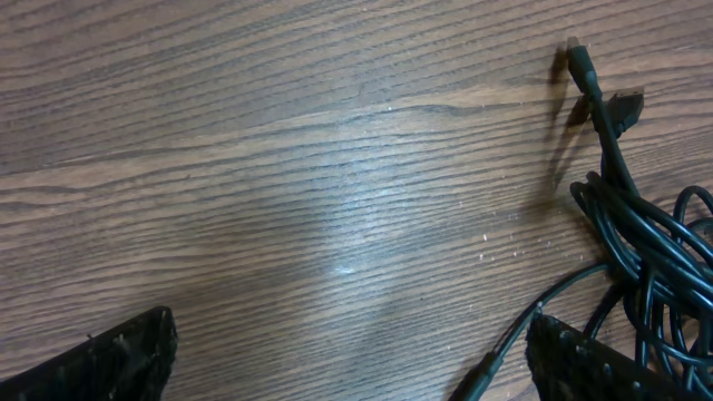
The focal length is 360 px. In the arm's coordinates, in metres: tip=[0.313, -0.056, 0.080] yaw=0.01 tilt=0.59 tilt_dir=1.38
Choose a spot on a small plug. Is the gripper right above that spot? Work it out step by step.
Small plug: pixel (625, 105)
Spot straight below the gripper: (331, 289)
Error right in the picture ≈ 0.161 m
Error up in the picture ≈ 0.102 m
Picture right, in the arm's axes = (cos(yaw), sin(yaw)) = (cos(0.01), sin(0.01)) = (1.000, 0.010)
Picture up, in the arm's axes = (-sin(yaw), cos(yaw)) = (-0.010, 1.000)
Move = error right * picture right + error up * picture up = 0.161 * (1.000, 0.010) + 0.102 * (-0.010, 1.000) = (0.160, 0.104) m
Goal = tip + move = (0.313, -0.056) + (0.160, 0.104) = (0.473, 0.048) m
Length of the move = sqrt(0.160^2 + 0.104^2) = 0.191 m
Lined up (within 0.02 m)? 0.191 >= 0.02, so no
